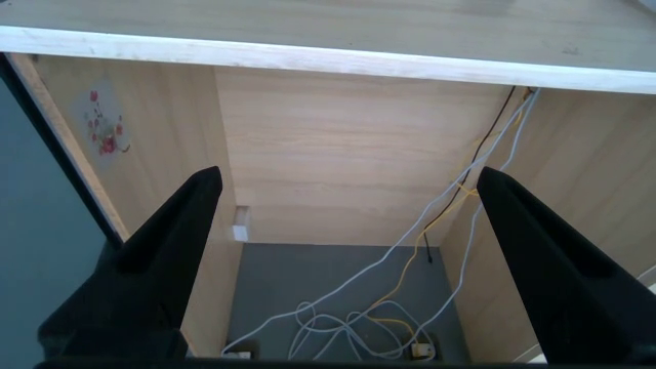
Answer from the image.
In the real scene, the point at 418,271 and the point at 229,104 are separated by 0.78 meters, point to point.
In this photo, of the point at 418,271 and the point at 229,104, the more distant one is the point at 418,271.
Between the point at 601,77 and the point at 393,221, the lens is nearest to the point at 601,77.
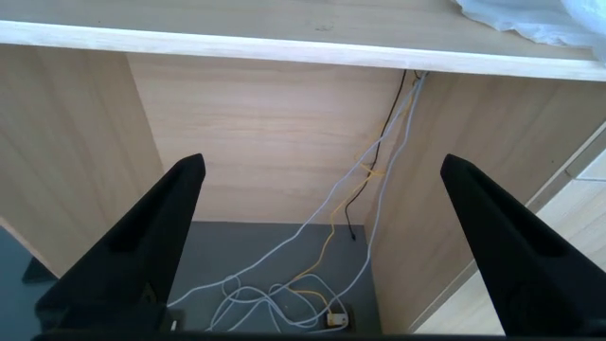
In the real scene, the point at 359,149 and the point at 295,170 are separated by 0.21 meters, point to point.
In this photo, of the point at 248,291 and the point at 426,263, the more distant one is the point at 248,291.
Between the point at 359,149 and the point at 523,102, the lens is nearest to the point at 523,102.
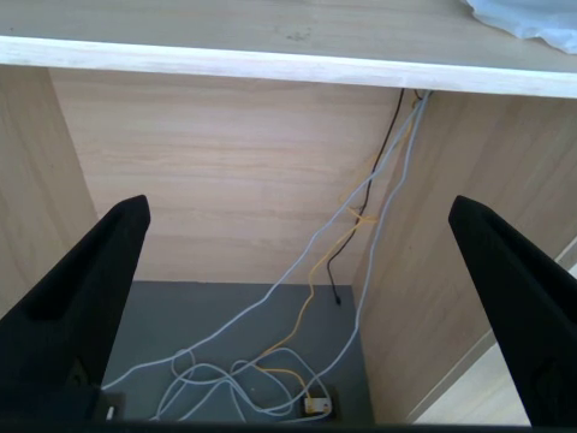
In the real scene, the point at 257,267 and the point at 428,154 are separated by 0.58 meters, point to point.
In this photo, of the point at 428,154 and the point at 259,338, the more distant one is the point at 259,338.
Between the point at 430,306 and the point at 168,237, the lens is nearest to the point at 430,306.
